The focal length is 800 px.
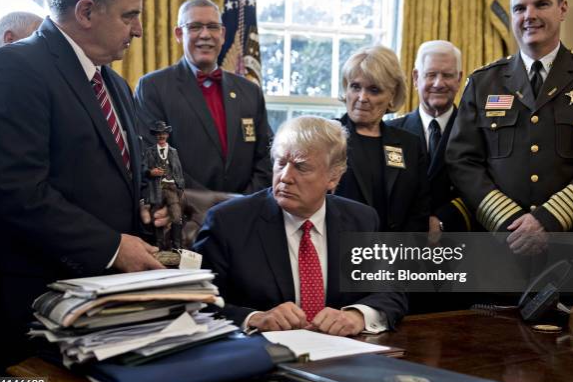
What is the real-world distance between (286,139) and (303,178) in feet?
0.48

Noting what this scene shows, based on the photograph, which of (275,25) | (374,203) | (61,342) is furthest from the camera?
(275,25)

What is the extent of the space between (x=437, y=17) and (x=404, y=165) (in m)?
3.34

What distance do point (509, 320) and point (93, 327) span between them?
154cm

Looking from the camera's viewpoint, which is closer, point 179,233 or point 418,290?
point 179,233

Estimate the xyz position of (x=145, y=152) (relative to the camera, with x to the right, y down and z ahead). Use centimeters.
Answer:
(-45, -12, 256)

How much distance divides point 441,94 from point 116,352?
114 inches

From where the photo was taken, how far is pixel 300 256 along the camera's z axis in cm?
264

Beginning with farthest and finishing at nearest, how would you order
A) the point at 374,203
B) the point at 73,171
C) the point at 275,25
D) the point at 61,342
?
the point at 275,25
the point at 374,203
the point at 73,171
the point at 61,342

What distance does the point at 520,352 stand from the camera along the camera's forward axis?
7.22 feet

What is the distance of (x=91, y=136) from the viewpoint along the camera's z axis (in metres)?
2.42

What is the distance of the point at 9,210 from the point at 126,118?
1.86 ft

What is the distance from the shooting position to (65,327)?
69.2 inches

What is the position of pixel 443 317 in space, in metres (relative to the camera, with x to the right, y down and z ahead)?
(0.53, 0.43, 2.73)

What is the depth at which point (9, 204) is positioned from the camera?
2.22 metres

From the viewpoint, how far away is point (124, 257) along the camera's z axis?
89.4 inches

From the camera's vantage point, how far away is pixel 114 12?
249 centimetres

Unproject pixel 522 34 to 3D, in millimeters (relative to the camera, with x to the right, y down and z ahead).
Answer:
(1110, -735, 3781)

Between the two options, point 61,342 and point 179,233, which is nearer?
point 61,342

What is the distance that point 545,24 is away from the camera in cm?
372

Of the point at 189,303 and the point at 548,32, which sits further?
the point at 548,32

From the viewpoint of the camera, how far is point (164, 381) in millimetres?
1621

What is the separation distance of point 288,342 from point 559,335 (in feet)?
3.07
